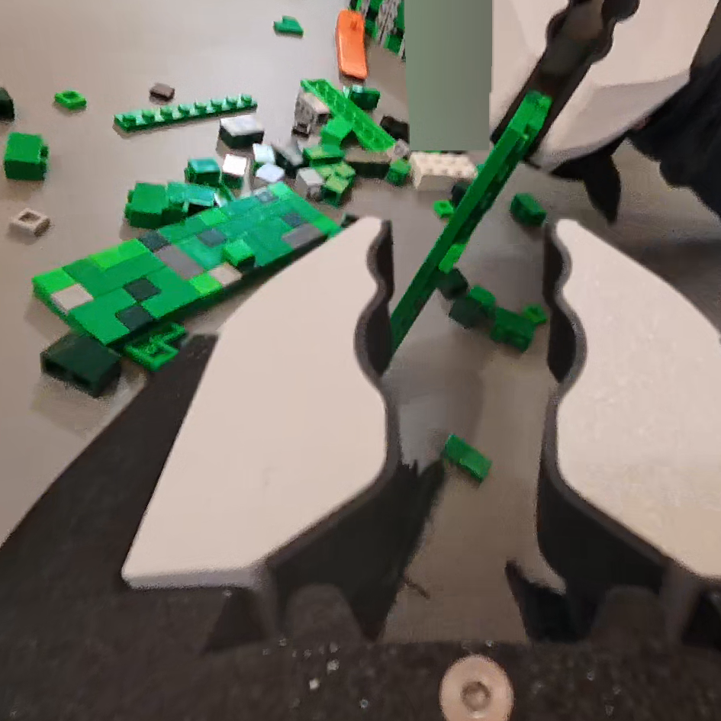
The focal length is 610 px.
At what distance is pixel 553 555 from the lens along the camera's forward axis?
0.078 meters

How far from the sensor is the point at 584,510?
6.9 cm

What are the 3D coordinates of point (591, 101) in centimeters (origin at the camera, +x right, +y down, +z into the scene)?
(5.6, -6.2, 13.2)

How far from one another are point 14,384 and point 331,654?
15.0 centimetres

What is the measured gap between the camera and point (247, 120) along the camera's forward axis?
10.64 inches

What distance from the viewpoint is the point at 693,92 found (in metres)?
0.249

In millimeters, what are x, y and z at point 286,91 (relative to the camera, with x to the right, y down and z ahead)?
(-35, -140, 310)

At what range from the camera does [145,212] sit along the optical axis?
21.9 cm

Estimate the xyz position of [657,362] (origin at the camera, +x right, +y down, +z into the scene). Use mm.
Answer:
(43, 0, 83)

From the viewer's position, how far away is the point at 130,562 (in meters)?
0.072

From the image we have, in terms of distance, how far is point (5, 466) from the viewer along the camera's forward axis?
0.167 m

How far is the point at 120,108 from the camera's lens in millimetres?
264

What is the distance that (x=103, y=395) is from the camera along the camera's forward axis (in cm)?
18.4
